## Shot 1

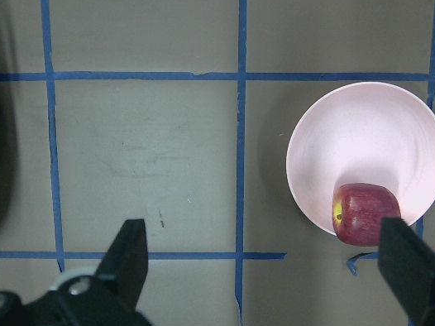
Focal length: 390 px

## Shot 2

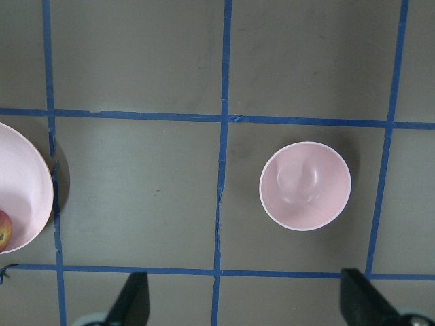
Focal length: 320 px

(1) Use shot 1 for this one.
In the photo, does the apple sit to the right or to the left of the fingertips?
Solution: right
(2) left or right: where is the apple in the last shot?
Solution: left
